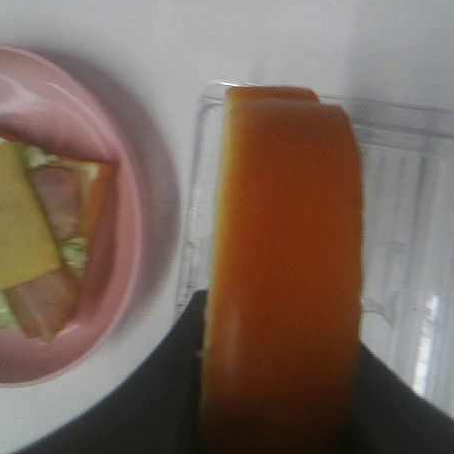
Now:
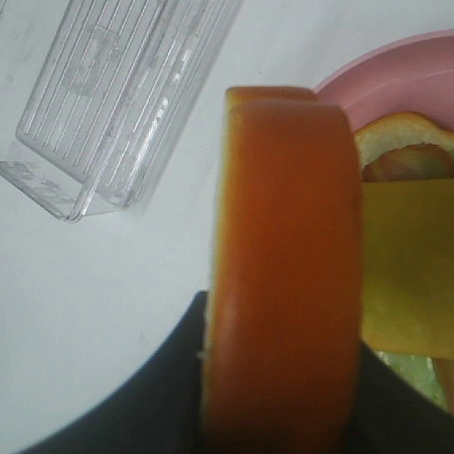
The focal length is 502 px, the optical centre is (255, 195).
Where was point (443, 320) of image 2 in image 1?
out of view
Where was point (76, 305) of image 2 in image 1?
out of view
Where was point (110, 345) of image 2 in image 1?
out of view
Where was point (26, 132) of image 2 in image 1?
out of view
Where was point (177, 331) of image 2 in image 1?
on the gripper
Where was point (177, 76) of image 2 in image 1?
out of view
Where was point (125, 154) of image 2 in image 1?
out of view
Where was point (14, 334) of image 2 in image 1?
out of view
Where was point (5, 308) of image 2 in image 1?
out of view
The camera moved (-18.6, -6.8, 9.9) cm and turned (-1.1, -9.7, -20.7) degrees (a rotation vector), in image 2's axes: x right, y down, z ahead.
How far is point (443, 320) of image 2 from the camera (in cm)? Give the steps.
Match in image 1: out of view, so can't triangulate
Depth by eye ~ 21.9 cm
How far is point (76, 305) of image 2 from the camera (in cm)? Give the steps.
Match in image 1: out of view, so can't triangulate
Depth by eye ~ 34.6 cm
